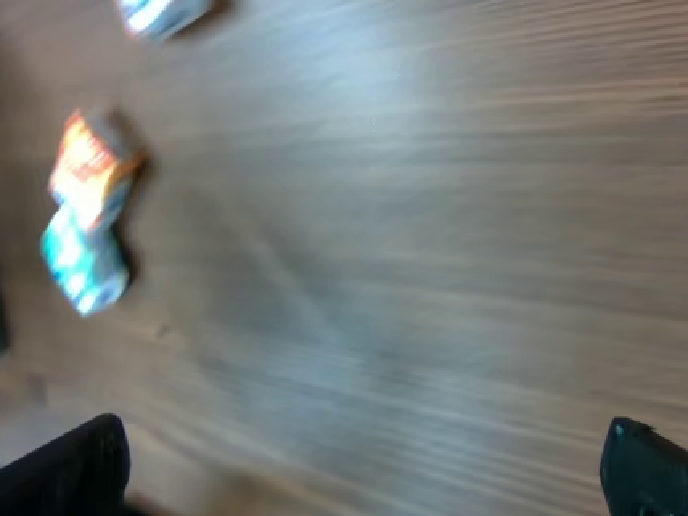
The distance from the camera to the spot at 381,507 is 13 inches.
The distance from the camera to the spot at 53,319 is 21 inches.
The distance from the camera to the spot at 264,108 is 12 inches.
The distance from the camera to the spot at 526,293 is 9 inches.
The distance from the camera to the spot at 343,238 is 12 inches.
The distance from the camera to the spot at 270,87 is 11 inches.
The estimated distance from the spot at 53,319 to the spot at 100,108 is 10 inches.
From the spot at 526,293 to the spot at 270,87 it is 7 inches.
